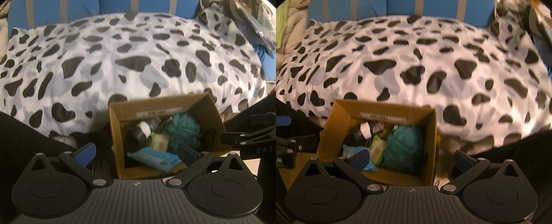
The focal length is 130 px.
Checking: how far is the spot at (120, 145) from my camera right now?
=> 29 centimeters
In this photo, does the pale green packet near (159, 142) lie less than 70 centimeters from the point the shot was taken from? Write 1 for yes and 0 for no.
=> 1
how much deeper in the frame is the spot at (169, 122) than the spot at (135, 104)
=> 7 centimeters
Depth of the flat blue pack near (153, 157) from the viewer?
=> 27 centimeters
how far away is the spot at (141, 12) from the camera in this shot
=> 55 centimeters
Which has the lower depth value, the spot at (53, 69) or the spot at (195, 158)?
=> the spot at (195, 158)
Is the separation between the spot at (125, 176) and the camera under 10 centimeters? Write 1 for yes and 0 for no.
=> 0
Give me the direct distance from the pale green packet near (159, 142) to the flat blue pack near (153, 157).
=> 9 centimeters
